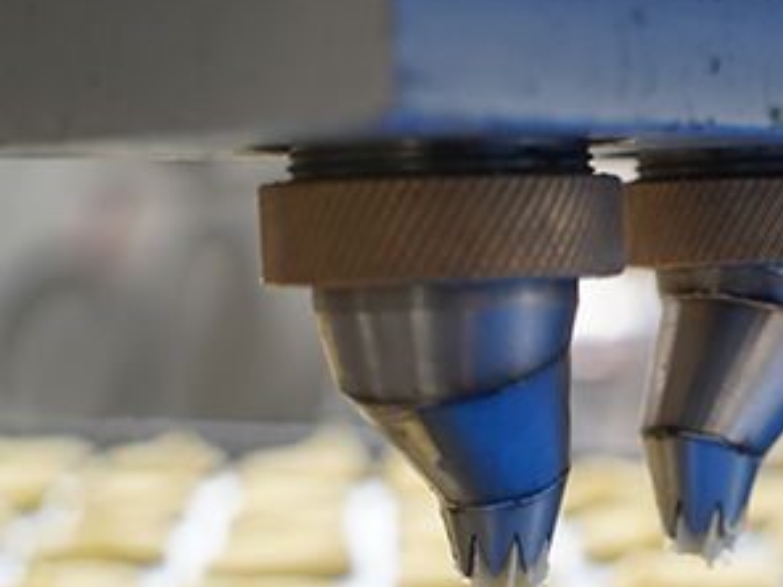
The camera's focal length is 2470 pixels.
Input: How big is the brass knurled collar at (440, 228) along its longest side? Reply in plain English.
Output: A ruler laid along the brass knurled collar at (440, 228) would read about 5.2 centimeters.
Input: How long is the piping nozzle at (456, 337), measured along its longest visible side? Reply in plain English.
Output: The actual length of the piping nozzle at (456, 337) is close to 6.5 centimeters.
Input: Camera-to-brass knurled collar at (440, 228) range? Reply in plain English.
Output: The brass knurled collar at (440, 228) is at a depth of 35.8 centimeters.
